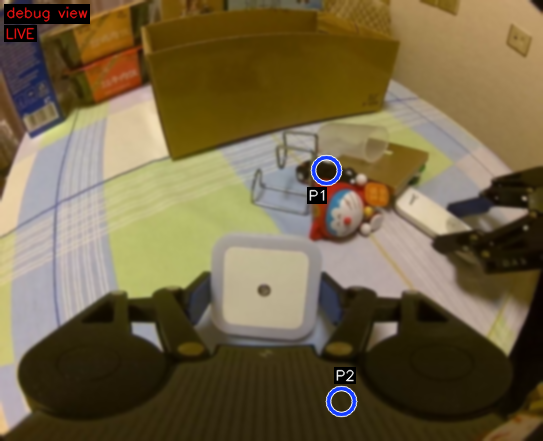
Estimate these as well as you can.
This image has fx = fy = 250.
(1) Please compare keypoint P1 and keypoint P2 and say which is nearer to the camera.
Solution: keypoint P2
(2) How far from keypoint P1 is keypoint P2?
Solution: 221 mm
